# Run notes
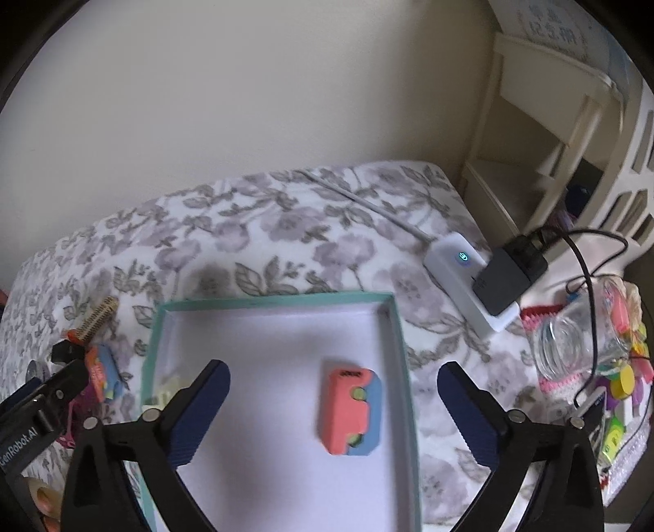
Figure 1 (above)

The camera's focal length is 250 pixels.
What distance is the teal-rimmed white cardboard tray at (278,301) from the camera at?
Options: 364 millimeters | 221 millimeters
221 millimeters
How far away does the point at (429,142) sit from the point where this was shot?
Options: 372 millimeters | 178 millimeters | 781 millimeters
372 millimeters
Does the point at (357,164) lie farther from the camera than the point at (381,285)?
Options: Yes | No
Yes
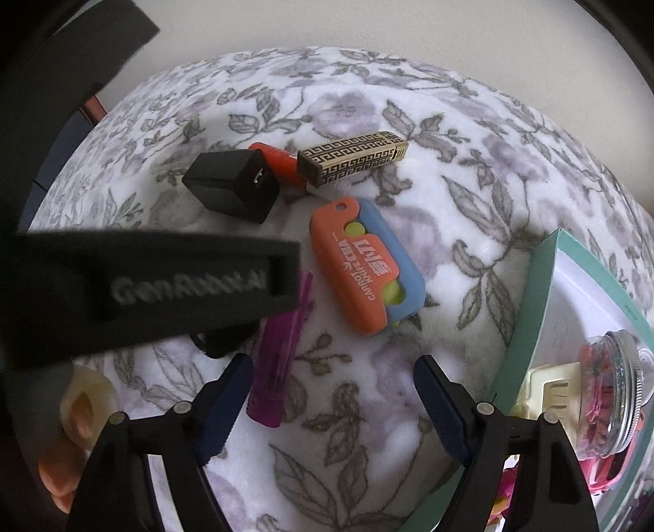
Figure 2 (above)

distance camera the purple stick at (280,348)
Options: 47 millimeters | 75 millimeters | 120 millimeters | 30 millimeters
120 millimeters
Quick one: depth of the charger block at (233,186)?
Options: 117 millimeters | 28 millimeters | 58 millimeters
117 millimeters
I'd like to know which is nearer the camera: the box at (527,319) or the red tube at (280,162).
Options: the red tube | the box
the box
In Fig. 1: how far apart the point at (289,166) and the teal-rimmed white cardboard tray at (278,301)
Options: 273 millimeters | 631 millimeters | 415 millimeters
273 millimeters
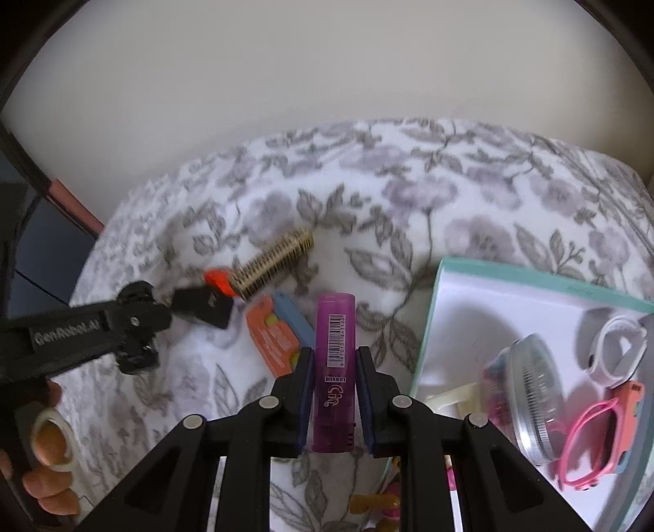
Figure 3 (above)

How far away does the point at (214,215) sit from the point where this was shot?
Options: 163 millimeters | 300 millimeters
300 millimeters
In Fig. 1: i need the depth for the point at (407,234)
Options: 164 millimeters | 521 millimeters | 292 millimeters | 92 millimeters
292 millimeters
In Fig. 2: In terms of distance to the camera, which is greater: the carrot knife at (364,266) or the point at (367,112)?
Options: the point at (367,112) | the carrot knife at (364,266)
the point at (367,112)
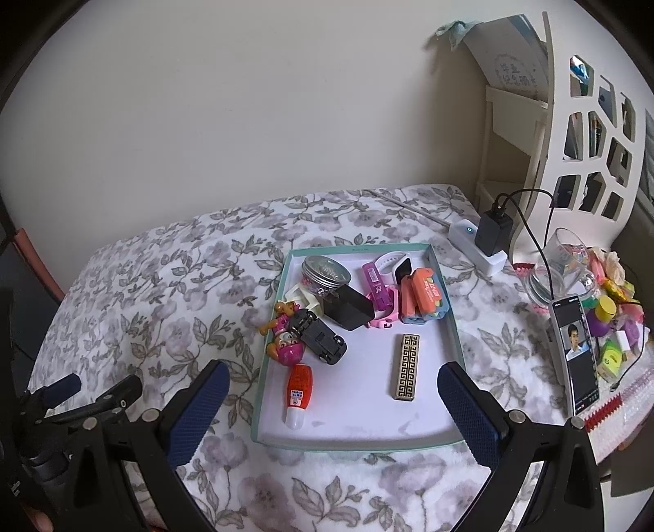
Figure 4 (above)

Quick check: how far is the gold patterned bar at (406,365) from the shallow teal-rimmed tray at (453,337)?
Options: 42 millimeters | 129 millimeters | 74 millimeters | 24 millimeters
74 millimeters
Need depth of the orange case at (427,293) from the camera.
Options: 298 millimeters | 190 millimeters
298 millimeters
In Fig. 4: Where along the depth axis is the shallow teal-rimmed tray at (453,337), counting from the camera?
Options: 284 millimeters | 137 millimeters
284 millimeters
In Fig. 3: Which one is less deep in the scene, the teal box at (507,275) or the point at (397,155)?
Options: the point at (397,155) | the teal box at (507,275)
the teal box at (507,275)
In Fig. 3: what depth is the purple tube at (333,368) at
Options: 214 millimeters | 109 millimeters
109 millimeters
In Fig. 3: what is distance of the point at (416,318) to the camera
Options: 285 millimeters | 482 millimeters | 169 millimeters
169 millimeters
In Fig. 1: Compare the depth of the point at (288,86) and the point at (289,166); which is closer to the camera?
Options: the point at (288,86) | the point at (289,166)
the point at (288,86)
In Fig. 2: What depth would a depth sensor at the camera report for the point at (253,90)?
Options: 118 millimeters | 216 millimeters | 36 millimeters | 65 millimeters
216 millimeters
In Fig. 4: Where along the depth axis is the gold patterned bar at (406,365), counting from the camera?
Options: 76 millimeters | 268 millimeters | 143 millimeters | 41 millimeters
268 millimeters
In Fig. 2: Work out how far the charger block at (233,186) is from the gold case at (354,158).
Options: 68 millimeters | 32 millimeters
68 millimeters
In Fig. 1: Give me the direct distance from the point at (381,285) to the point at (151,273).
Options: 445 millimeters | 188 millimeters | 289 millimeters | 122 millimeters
289 millimeters
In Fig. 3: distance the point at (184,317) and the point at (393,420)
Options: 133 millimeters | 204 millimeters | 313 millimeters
204 millimeters
